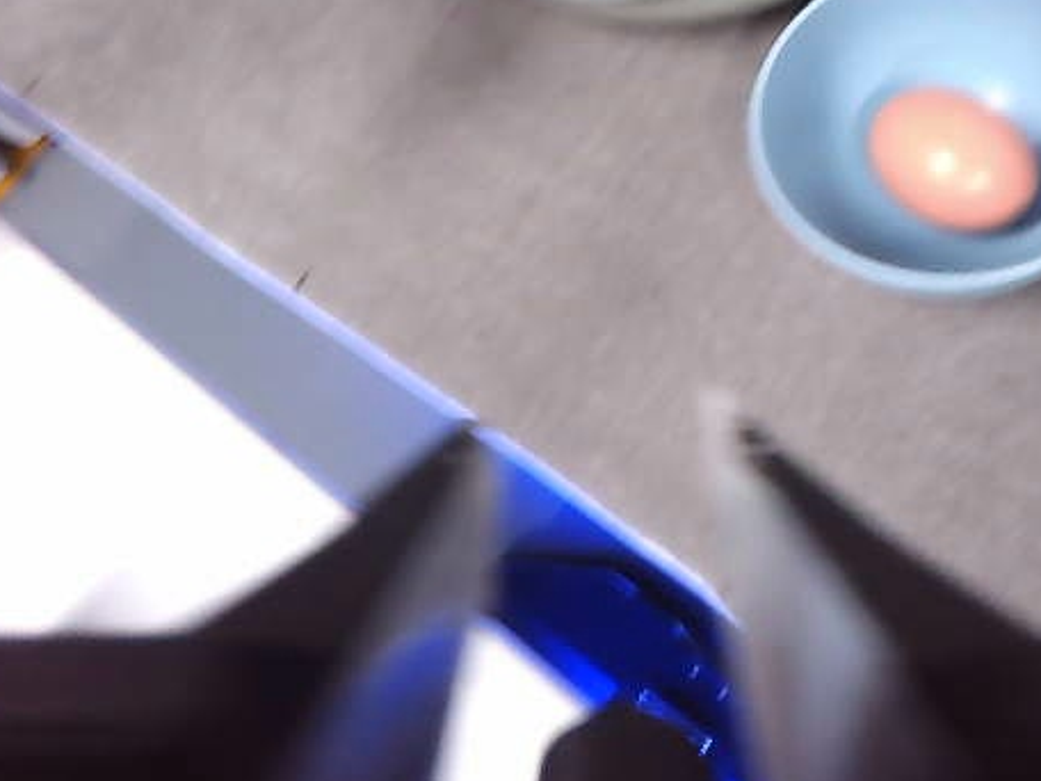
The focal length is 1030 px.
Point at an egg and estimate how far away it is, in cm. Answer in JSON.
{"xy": [946, 154], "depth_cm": 33.4}
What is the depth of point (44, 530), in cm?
43.0
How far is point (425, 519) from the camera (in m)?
0.099
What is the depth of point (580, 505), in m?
0.363
